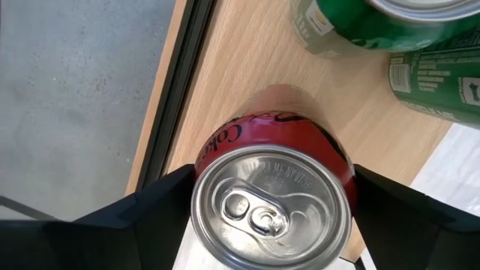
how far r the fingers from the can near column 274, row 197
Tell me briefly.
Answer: Straight-line range from the fingertips to the can near column 274, row 197: 2.9 cm.
